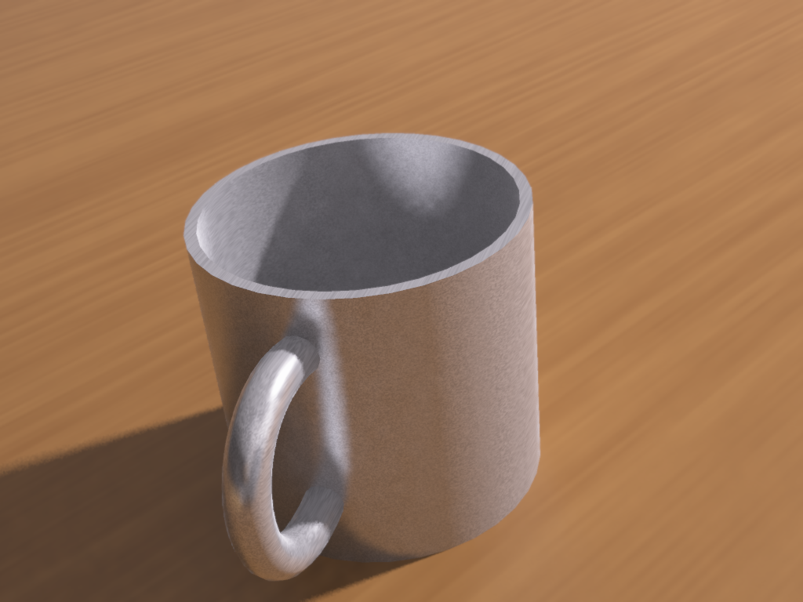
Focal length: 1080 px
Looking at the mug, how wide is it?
The real width of the mug is roughly 78 millimetres.
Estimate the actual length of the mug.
In real life, the mug is about 112 millimetres long.
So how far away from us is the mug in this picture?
Judging by eye, the mug is 232 millimetres from the camera.
